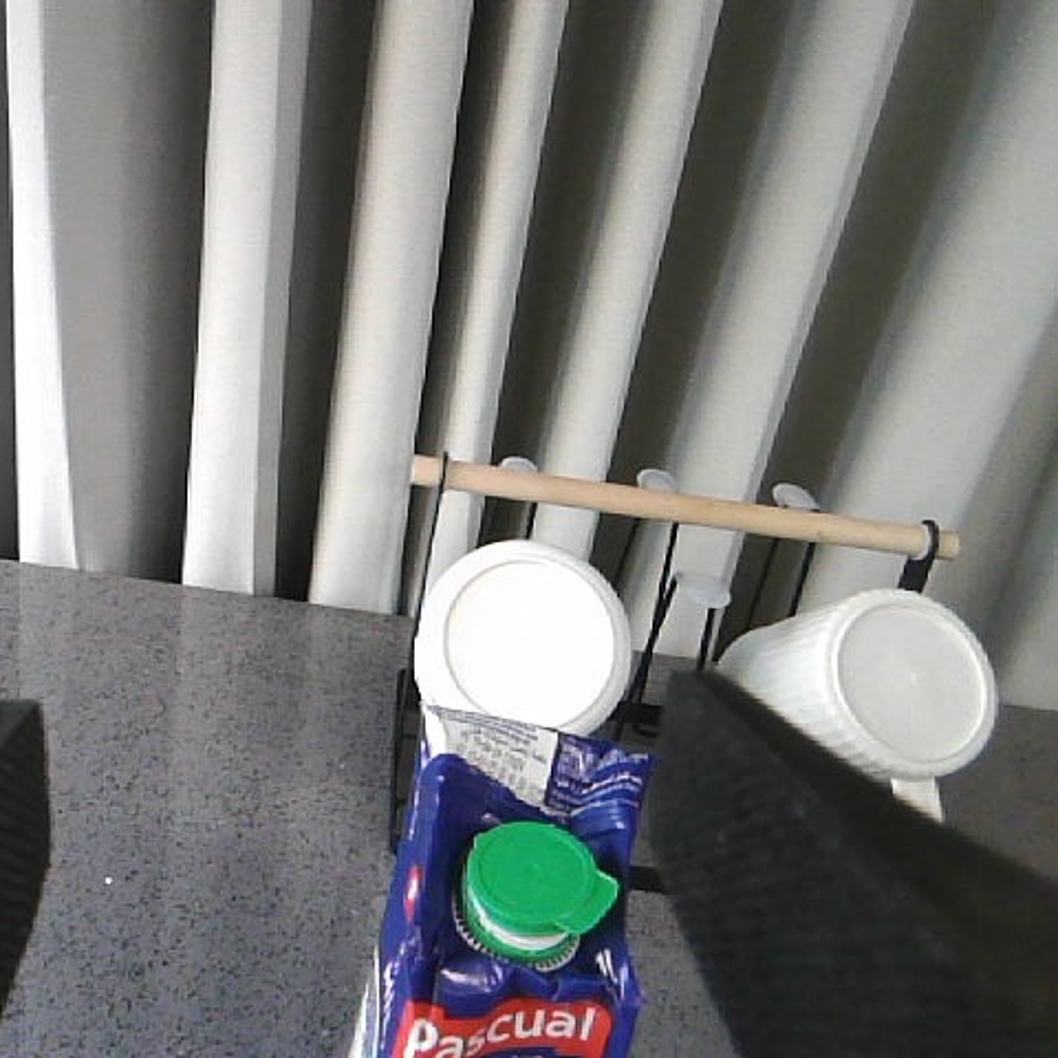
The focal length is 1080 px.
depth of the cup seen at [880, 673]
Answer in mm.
approx. 429mm

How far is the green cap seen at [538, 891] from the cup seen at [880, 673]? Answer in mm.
approx. 243mm

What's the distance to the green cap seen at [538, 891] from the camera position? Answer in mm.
approx. 248mm

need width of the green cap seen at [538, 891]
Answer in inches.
approx. 1.3in

